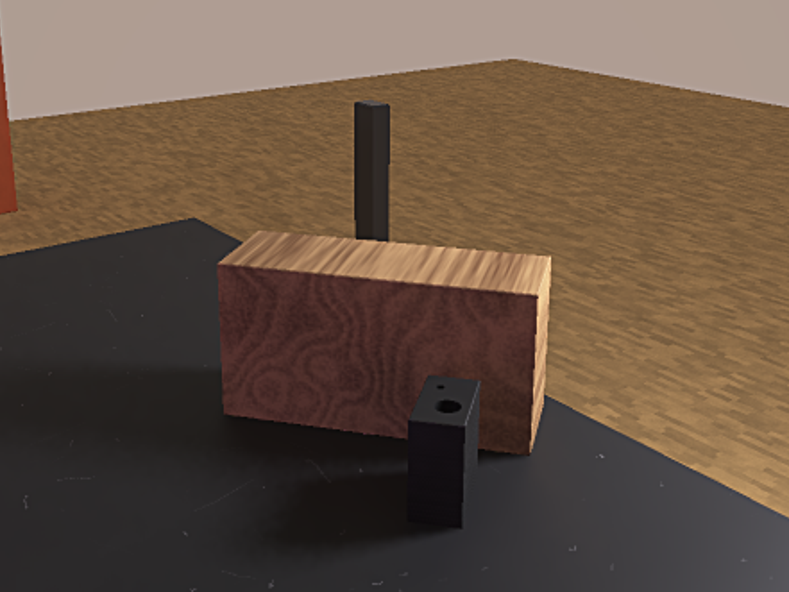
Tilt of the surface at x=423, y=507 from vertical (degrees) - 0°
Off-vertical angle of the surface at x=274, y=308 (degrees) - 0°
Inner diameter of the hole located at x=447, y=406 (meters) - 0.017 meters
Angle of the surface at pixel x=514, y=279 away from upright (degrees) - 90°
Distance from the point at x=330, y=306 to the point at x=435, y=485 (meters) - 0.153 meters
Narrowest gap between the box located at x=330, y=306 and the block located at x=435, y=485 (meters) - 0.034 meters
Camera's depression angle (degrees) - 22°
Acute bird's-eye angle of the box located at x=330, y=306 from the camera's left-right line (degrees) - 14°
